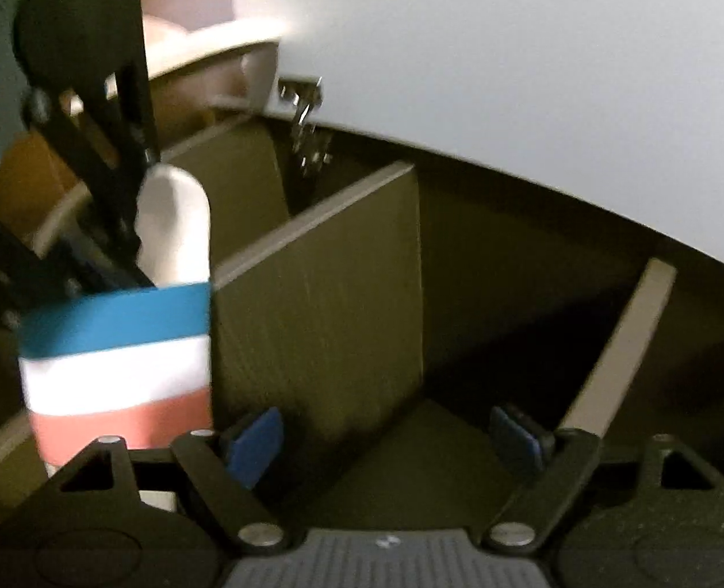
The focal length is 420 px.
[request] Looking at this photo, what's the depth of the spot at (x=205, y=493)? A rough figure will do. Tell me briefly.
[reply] Estimated at 7 cm.
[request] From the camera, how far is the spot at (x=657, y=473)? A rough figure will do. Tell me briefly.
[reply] I'd say 6 cm.
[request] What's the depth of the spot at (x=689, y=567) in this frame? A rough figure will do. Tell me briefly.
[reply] Its depth is about 4 cm.
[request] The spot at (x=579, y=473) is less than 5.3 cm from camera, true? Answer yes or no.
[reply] no
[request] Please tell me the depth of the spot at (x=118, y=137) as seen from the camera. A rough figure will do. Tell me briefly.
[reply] I'd say 14 cm.
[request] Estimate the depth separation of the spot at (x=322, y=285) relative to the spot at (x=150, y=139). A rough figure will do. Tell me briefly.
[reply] About 17 cm further away.
